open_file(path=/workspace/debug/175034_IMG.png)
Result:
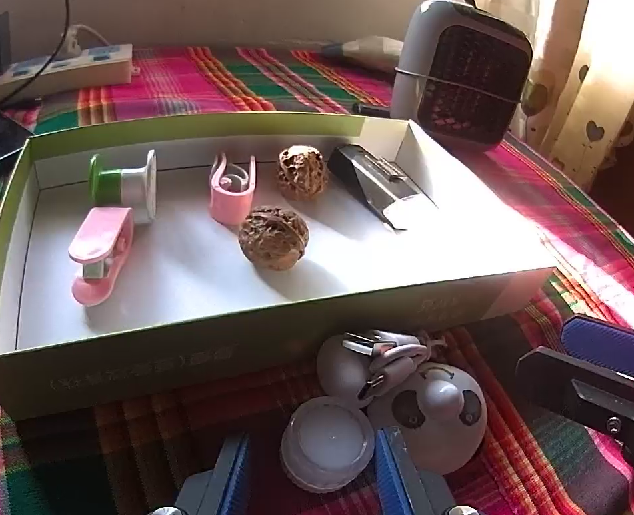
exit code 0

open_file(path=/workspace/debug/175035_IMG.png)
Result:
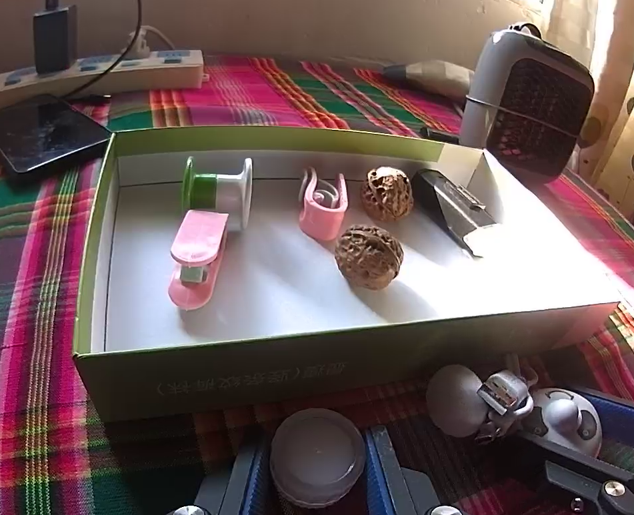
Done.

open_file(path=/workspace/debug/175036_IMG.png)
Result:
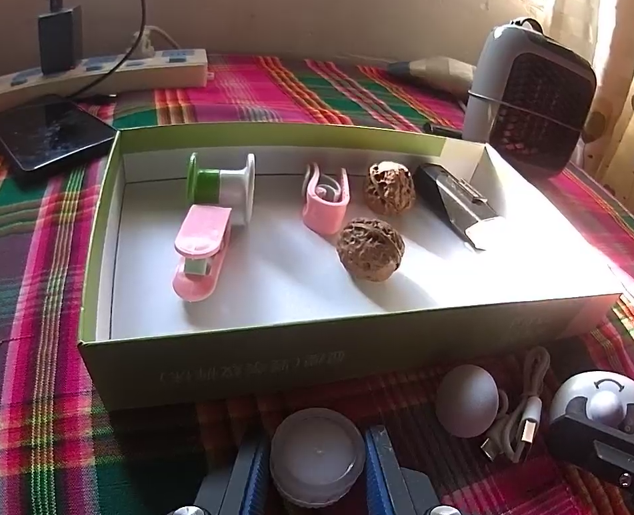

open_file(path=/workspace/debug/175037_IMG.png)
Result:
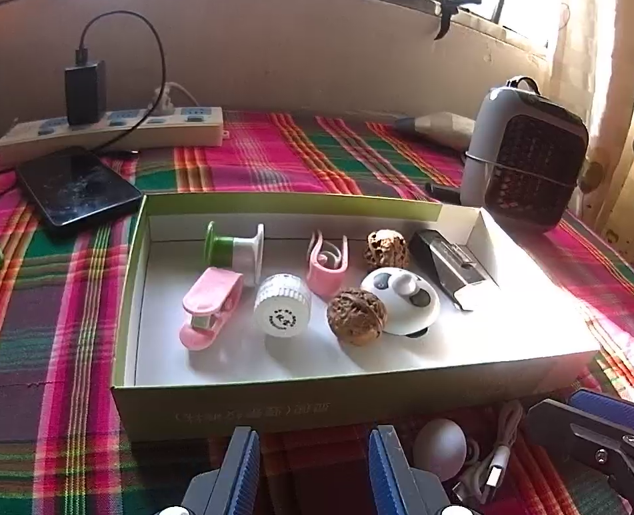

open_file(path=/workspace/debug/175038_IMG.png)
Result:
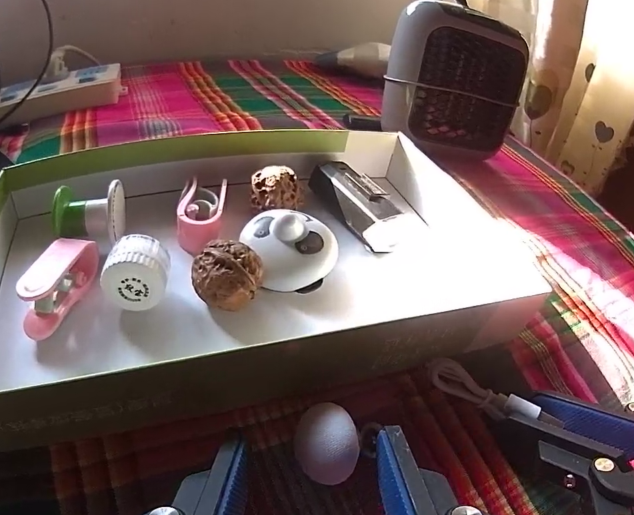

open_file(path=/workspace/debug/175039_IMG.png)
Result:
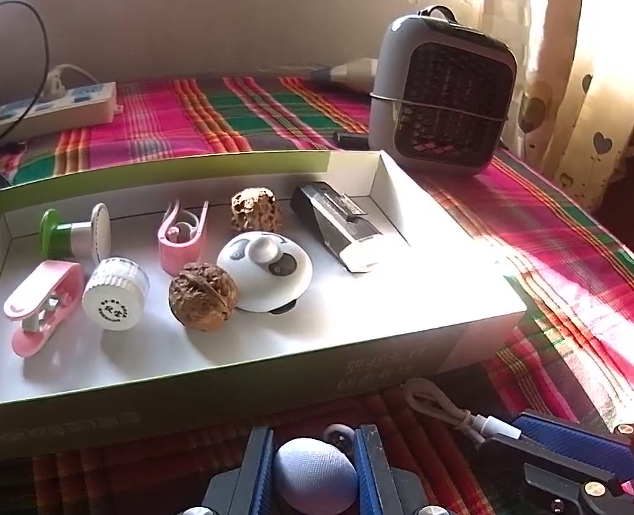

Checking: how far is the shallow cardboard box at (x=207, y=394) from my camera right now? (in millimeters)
~120 mm.

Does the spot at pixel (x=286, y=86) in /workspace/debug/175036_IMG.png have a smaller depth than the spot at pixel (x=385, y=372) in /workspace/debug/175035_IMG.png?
No.

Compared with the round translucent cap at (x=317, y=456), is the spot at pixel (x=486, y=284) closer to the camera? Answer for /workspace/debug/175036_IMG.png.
No.

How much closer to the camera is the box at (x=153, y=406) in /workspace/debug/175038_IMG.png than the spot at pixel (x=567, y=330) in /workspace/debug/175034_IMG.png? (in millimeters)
35 mm.

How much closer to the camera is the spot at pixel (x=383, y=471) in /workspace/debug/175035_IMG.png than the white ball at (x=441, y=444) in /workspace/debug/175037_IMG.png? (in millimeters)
53 mm.

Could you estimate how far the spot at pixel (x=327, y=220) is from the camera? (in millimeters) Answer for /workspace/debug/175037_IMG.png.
~275 mm.

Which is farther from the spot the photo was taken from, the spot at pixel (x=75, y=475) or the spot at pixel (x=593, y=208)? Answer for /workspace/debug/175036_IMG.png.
The spot at pixel (x=593, y=208).

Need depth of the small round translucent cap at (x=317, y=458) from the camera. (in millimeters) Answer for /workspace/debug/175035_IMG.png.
~104 mm.

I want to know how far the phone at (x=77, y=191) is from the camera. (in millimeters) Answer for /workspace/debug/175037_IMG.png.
~284 mm.

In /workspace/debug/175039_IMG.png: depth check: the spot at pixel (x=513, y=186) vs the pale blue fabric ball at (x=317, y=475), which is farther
The spot at pixel (x=513, y=186).

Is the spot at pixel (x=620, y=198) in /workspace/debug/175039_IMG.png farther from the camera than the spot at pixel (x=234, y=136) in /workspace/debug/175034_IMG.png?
Yes.

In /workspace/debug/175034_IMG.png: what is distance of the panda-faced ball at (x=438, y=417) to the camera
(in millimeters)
~124 mm.

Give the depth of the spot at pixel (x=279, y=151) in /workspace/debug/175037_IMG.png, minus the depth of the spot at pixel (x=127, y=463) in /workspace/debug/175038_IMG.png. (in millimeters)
318 mm.

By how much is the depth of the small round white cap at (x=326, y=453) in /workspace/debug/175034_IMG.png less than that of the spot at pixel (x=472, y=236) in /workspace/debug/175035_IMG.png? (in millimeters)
112 mm.

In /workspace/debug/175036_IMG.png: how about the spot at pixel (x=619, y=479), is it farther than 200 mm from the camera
No.

